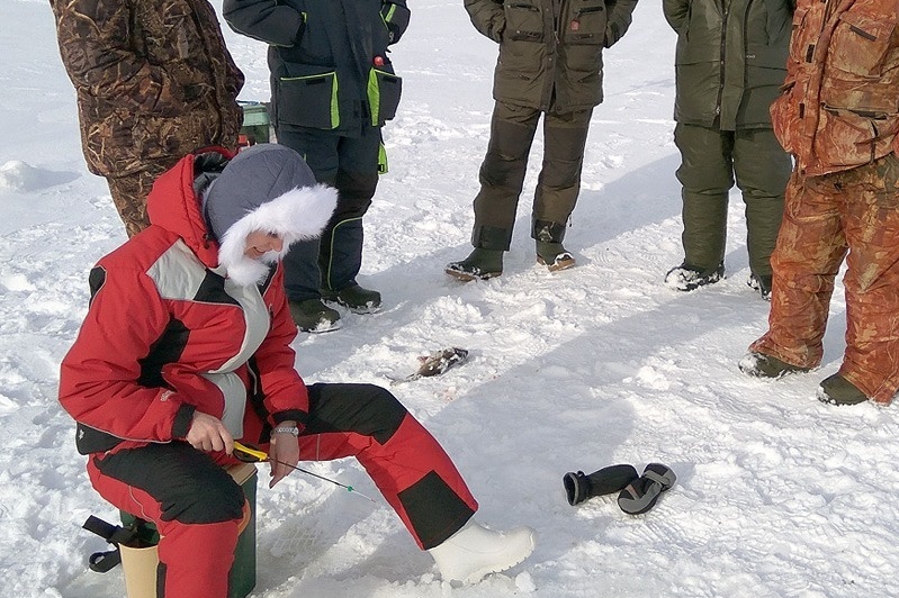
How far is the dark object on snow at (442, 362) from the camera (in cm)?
377.1
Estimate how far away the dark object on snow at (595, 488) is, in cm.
287.3
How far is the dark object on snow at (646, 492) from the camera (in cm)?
285.2
